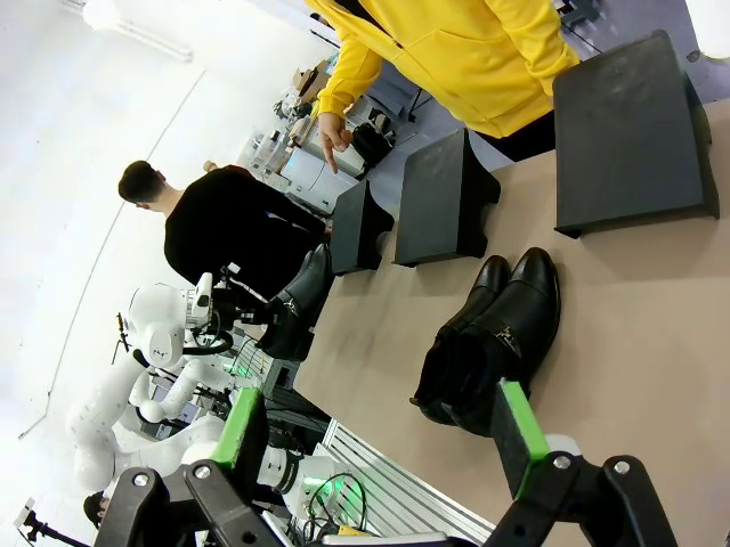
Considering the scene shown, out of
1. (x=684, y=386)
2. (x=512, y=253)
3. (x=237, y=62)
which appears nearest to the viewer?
(x=684, y=386)

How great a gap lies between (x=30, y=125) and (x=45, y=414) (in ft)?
11.795

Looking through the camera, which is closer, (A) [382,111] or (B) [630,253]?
(B) [630,253]

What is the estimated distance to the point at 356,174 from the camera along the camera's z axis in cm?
475.0

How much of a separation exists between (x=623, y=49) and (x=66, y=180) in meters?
5.541

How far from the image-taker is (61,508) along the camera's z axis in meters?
3.094

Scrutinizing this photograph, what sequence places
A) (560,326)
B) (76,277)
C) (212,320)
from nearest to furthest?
(560,326) → (212,320) → (76,277)

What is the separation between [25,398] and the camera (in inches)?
140.36

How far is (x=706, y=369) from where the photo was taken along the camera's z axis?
0.300m

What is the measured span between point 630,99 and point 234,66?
6.012 metres

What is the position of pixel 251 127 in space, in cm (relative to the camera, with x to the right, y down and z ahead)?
(-168.6, -227.8, 564.8)

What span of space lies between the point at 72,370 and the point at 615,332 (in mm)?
5171

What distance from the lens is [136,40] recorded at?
14.680ft

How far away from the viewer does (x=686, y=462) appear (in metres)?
0.278

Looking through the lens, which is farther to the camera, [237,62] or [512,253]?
[237,62]

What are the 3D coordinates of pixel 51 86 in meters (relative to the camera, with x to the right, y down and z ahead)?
(-4.130, -2.573, 3.849)

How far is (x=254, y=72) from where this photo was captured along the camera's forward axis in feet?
17.454

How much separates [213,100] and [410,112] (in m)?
2.986

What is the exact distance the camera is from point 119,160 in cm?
447.5

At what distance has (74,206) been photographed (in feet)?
13.568

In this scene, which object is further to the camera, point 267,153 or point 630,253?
point 267,153

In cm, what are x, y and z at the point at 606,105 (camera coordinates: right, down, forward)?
(30.9, -22.7, 43.5)

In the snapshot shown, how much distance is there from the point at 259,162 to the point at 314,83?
141.8 centimetres
